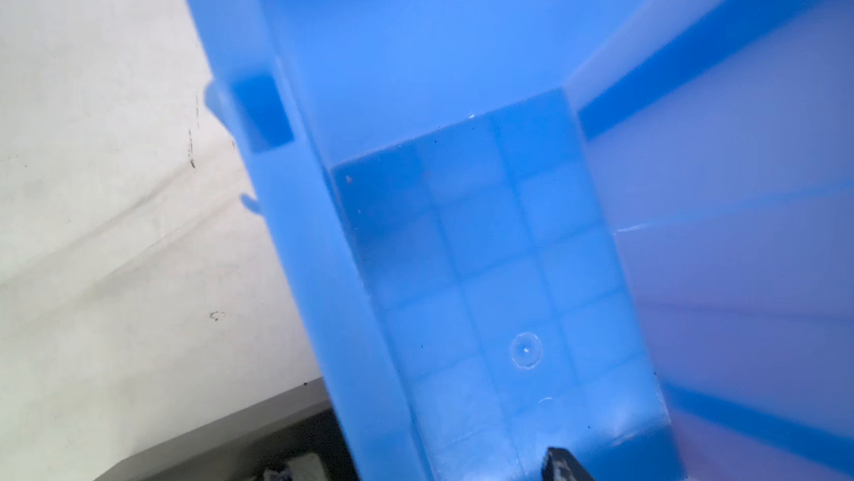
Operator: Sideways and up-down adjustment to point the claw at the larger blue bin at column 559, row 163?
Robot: Aligning the claw with the larger blue bin at column 559, row 163 in the gripper frame takes 3.2 inches to the right and 2.3 inches up.
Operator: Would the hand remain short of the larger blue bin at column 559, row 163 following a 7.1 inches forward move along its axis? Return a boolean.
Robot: False
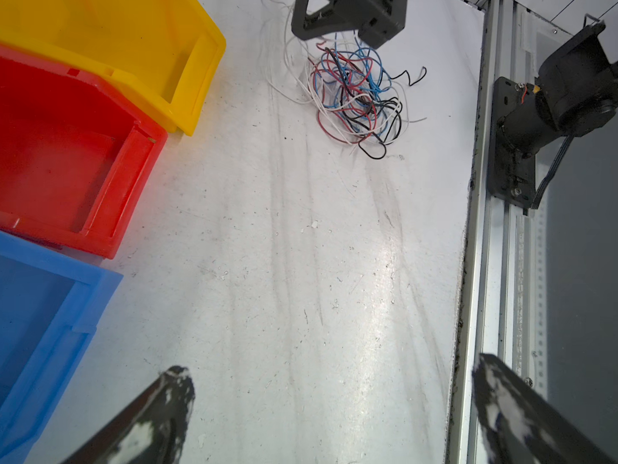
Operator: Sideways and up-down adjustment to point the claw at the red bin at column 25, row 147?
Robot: Aligning the claw with the red bin at column 25, row 147 in the gripper frame takes 10.4 inches to the left and 0.8 inches up.
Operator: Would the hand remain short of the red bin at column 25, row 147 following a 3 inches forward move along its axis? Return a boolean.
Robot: True
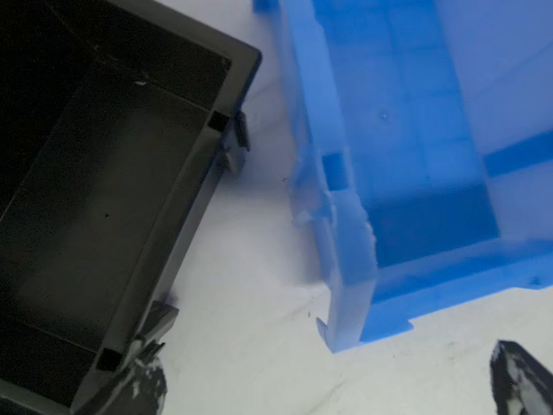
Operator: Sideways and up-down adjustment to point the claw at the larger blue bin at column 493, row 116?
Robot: Aligning the claw with the larger blue bin at column 493, row 116 in the gripper frame takes 4.8 inches to the right and 1.0 inches up.
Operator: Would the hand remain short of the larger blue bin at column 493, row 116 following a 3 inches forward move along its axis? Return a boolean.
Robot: True
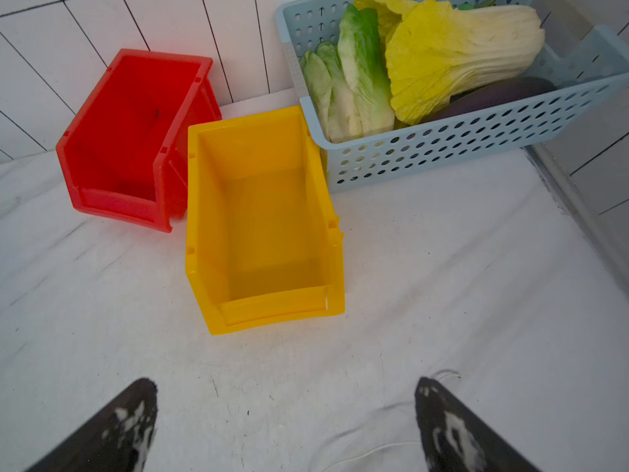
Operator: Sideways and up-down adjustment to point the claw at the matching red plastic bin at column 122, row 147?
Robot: Aligning the claw with the matching red plastic bin at column 122, row 147 in the gripper frame takes 8.2 inches to the left and 1.4 inches up.
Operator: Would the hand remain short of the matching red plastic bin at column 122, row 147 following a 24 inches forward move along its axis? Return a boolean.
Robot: False
